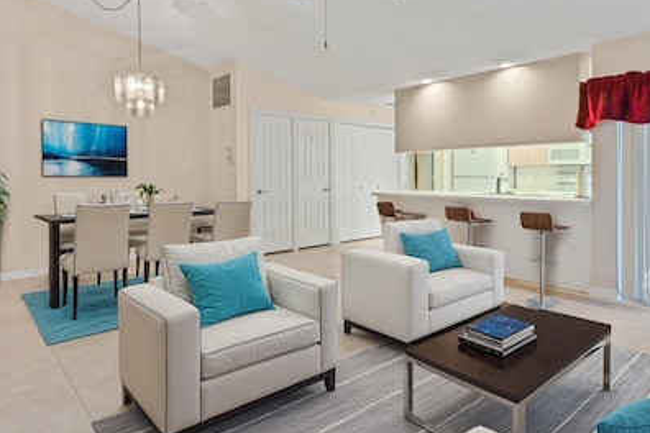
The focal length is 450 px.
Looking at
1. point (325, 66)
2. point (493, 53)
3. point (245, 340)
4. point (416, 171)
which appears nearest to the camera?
point (245, 340)

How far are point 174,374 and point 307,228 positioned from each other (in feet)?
18.1

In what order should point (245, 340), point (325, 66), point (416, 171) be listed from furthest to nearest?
point (416, 171), point (325, 66), point (245, 340)

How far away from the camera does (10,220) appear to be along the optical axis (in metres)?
6.01

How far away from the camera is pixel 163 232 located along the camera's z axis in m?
4.93

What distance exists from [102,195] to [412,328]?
4.28 metres

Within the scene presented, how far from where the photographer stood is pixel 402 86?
632 cm

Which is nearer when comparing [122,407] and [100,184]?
[122,407]

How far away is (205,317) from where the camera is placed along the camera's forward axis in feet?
8.52

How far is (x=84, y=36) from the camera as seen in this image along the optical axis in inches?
248

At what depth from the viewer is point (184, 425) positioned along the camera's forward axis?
7.39 feet

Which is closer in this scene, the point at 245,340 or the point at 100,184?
the point at 245,340

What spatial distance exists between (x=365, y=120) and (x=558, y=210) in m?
4.35

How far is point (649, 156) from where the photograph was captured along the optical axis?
12.8ft

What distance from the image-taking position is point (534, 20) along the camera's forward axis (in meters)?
3.79

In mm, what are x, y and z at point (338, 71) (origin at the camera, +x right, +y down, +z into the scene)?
(221, -1994, 6122)

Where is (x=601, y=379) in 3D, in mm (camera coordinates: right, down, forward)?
(1700, 1001, 2635)

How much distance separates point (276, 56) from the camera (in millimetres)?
6175

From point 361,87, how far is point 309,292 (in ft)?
15.1

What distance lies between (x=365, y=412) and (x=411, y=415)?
0.85ft

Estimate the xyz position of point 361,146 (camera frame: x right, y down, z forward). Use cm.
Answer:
(72, -129, 823)

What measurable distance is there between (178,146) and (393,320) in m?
5.06

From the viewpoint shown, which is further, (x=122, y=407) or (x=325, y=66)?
(x=325, y=66)
